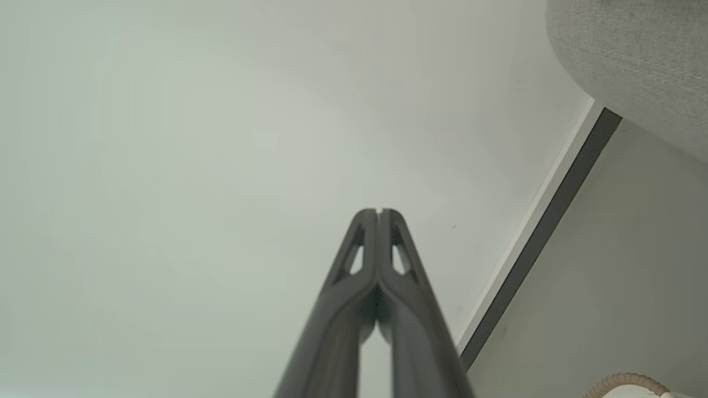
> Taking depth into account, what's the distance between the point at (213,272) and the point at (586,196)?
around 71.5 cm
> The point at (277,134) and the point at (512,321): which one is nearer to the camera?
the point at (277,134)
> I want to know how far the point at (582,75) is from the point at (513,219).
around 44.0 cm
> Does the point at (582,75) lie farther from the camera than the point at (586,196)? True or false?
false
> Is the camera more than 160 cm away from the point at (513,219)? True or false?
false
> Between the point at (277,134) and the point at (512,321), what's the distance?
around 61.8 cm
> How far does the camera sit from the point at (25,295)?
around 80.7 cm
